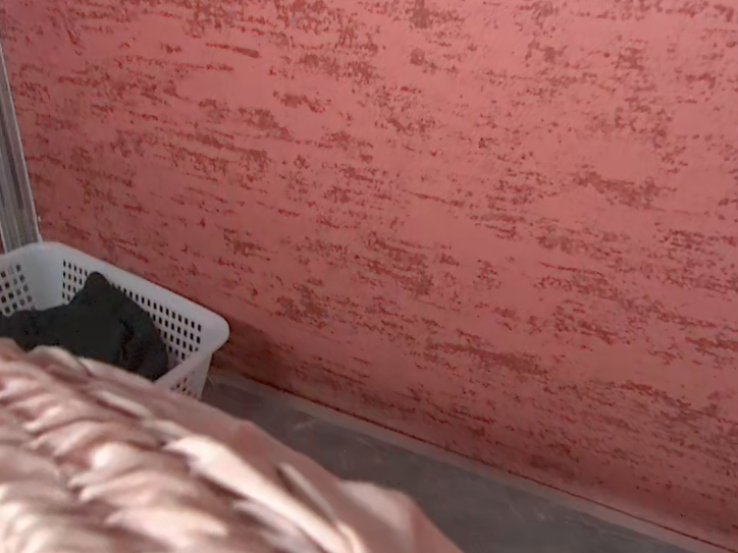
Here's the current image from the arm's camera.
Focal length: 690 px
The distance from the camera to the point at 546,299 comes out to 66.0 cm.
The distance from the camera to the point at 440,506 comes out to 70.9 cm.
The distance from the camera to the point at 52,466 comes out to 9.6 cm.
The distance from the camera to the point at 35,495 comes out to 9.2 cm.
